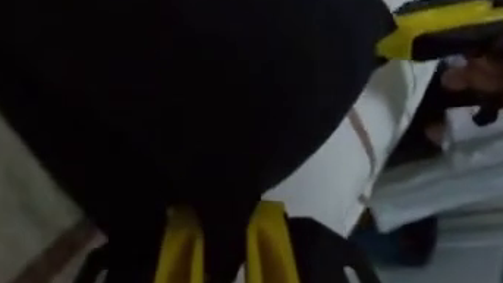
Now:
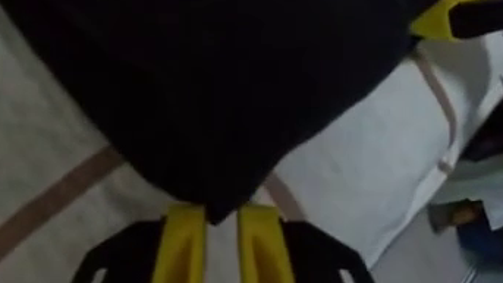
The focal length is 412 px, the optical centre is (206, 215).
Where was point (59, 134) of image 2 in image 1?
[31, 207]
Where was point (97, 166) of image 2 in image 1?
[74, 240]
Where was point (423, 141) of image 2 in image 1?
[350, 182]
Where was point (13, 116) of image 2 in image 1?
out of view
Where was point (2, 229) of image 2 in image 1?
out of view
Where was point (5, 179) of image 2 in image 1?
out of view
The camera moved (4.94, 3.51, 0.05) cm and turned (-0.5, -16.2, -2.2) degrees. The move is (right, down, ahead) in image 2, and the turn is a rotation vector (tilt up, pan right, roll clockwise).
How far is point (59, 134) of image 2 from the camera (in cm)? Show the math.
In image 1: (31, 207)
Lens distortion: too large to triangulate
Estimated depth ≈ 20.7 cm
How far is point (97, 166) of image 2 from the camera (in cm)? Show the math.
In image 1: (74, 240)
Lens distortion: small
Corrected for the turn = (74, 240) rotated by (0.5, 16.2, 2.2) degrees = (194, 233)
Shift in x = 194 - 97 = 97 px
Pixels from centre = 194 - 206 = -12 px
Depth = (focal length * move right - pixels from centre * move ahead) / shift = (412 * 4.94 - (-12) * 0.05) / 97 = (2035.28 - (-0.6)) / 97 = 2035.88 / 97 = 21.0 cm
